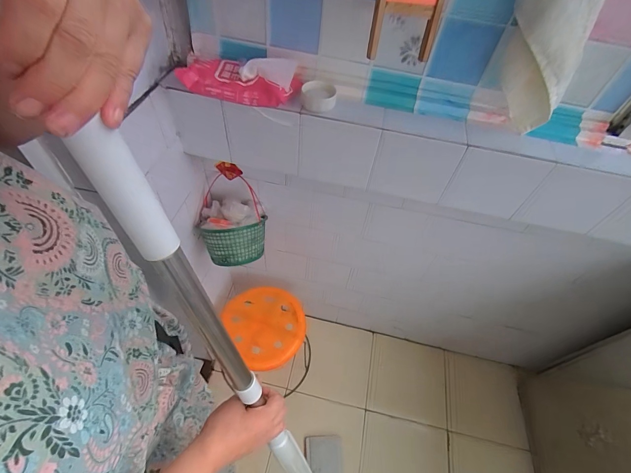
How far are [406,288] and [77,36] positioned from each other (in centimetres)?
101.4

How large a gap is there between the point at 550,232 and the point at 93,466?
86.2cm

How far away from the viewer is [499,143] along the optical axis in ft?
1.827

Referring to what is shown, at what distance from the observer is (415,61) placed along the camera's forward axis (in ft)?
1.846

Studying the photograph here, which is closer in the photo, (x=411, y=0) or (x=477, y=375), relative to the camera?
(x=411, y=0)

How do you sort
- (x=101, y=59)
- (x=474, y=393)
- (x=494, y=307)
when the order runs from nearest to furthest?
1. (x=101, y=59)
2. (x=494, y=307)
3. (x=474, y=393)

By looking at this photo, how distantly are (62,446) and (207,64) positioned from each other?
57.7cm

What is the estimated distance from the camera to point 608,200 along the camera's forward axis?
0.579m

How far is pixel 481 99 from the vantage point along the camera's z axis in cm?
58.6

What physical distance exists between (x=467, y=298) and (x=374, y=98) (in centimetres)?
71.9

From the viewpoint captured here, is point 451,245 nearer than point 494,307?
Yes

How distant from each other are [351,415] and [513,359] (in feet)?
2.156

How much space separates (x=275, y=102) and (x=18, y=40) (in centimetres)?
43.0

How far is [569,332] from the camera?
1.010 metres

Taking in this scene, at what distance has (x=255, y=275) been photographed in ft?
3.932

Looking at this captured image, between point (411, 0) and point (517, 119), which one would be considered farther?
point (517, 119)

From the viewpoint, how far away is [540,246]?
2.519ft

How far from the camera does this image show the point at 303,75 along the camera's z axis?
0.626 meters

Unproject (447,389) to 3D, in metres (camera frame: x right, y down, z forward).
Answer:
(0.504, 0.586, 1.226)

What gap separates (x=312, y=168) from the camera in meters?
0.656

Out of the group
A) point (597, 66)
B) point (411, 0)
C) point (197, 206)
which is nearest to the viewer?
point (411, 0)

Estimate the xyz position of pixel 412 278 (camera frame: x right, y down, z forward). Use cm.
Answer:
(30.3, 13.1, 99.6)

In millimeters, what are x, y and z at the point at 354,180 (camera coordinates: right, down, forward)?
(80, -114, 655)
